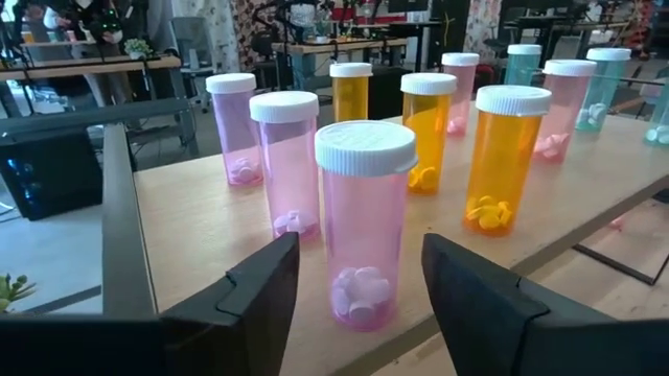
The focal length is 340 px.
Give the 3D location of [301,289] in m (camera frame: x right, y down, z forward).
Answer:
(-0.013, 0.037, 0.125)

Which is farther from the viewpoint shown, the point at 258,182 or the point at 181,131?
the point at 181,131

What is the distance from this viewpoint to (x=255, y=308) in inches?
2.46

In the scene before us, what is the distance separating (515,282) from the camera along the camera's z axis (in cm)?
7.2

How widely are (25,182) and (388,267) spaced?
2.616 metres

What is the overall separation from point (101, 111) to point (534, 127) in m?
2.830

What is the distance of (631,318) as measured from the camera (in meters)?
0.287

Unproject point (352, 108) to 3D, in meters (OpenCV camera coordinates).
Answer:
(0.010, -0.053, 0.217)

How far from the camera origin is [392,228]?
9.9 cm

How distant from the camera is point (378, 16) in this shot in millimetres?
3852

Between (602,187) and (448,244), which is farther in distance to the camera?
(602,187)

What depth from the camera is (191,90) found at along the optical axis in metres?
3.834

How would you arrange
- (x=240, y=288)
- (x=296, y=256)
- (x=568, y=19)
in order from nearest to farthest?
1. (x=240, y=288)
2. (x=296, y=256)
3. (x=568, y=19)

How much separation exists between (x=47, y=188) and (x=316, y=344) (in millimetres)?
2627

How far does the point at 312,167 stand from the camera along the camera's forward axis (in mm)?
136

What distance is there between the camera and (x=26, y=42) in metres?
2.145

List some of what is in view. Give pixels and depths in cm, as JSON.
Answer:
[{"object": "pink bottle", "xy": [364, 224], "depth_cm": 9.6}]

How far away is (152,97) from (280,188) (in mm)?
2886
